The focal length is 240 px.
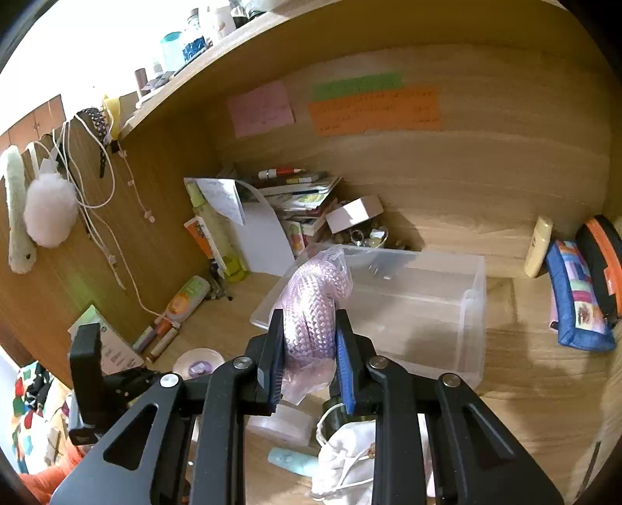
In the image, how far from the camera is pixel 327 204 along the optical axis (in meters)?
0.393

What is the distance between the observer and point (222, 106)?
40.9 centimetres

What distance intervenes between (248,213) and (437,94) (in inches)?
13.70

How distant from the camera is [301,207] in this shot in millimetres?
344

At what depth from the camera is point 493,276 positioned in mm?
301

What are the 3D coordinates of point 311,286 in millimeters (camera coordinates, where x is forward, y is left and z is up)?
(111, -2, -13)

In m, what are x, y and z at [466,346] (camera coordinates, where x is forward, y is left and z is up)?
(0.230, -0.192, -0.106)

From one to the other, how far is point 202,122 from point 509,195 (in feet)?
2.020

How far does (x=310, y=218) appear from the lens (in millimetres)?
385

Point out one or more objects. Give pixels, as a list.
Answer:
- empty clear plastic bin [478, 272]
- coiled pink cord [311, 307]

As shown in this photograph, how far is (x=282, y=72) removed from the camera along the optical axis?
303 millimetres

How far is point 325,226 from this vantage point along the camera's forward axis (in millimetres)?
397

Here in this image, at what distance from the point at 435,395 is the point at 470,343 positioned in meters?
0.216

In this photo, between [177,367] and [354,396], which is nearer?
[354,396]

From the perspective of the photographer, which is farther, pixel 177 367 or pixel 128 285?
pixel 128 285

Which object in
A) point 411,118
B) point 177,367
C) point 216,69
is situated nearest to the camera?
point 216,69

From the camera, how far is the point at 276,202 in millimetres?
370

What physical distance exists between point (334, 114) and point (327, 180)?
0.114 meters
